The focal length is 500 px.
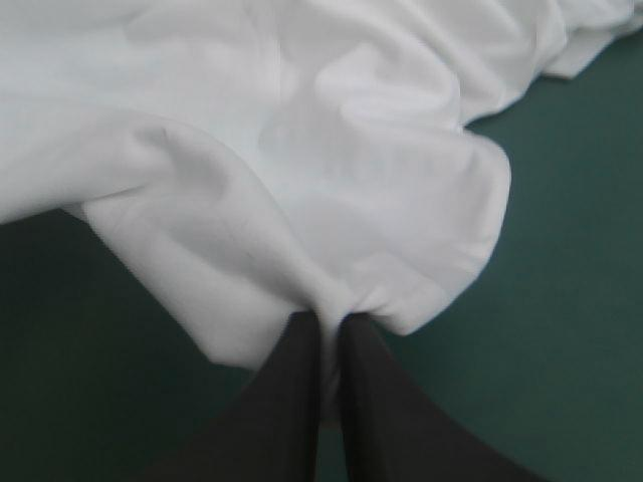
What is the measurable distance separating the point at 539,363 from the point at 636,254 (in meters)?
0.078

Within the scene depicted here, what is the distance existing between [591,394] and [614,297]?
0.052 m

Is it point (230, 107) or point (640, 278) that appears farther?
point (640, 278)

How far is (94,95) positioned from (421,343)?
200 millimetres

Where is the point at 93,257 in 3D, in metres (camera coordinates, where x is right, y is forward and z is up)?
(-0.131, 0.290, -0.023)

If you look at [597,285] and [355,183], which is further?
[597,285]

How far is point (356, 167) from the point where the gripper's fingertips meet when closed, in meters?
0.075

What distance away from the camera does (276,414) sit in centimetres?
7.6

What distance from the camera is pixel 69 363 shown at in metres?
0.283

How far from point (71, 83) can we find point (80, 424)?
0.193 metres

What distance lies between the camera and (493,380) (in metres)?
0.267

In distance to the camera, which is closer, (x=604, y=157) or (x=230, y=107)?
(x=230, y=107)

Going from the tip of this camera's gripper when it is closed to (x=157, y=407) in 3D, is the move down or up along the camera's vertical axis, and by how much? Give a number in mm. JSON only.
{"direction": "down", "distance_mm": 71}

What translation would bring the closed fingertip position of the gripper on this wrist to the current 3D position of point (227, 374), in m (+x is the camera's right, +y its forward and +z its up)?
(-0.051, 0.146, -0.053)

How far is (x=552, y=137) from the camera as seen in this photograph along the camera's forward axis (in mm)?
280

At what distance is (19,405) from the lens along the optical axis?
0.284 meters

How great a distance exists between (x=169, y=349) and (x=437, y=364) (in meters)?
0.148

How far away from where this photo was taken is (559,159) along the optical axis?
27.8 centimetres

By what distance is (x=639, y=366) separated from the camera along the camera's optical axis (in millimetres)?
258

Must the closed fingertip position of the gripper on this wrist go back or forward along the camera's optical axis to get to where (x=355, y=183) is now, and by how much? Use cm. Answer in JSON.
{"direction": "forward", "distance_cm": 5.5}

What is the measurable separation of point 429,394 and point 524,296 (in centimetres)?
7.4

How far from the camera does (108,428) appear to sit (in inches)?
10.83

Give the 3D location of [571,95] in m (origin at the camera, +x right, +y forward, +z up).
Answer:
(0.141, 0.282, 0.068)

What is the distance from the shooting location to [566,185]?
27.5cm

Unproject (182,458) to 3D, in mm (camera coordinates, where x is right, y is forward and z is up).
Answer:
(-18, 64, -31)
